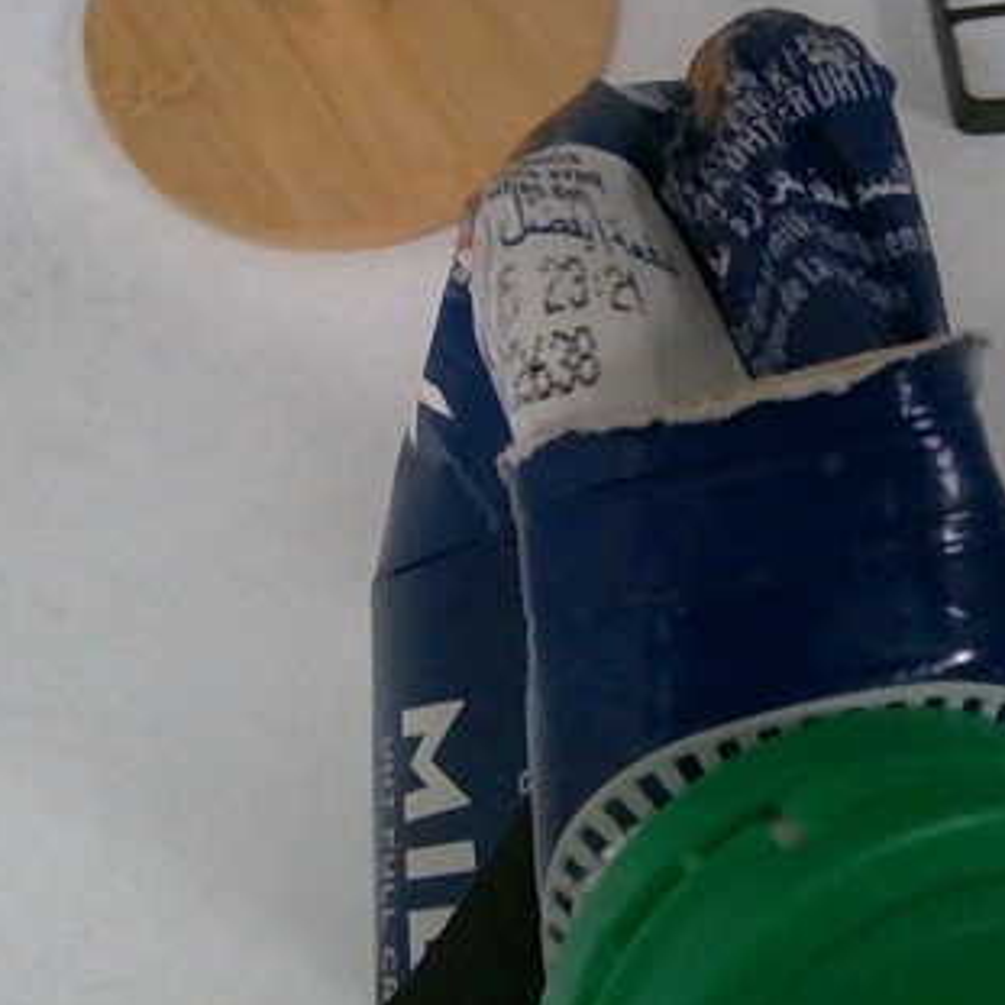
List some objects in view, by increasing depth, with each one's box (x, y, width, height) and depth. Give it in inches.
1. blue milk packet: [372, 81, 371, 921], 2.7 in
2. blue milk packet: [659, 10, 288, 365], 2.8 in

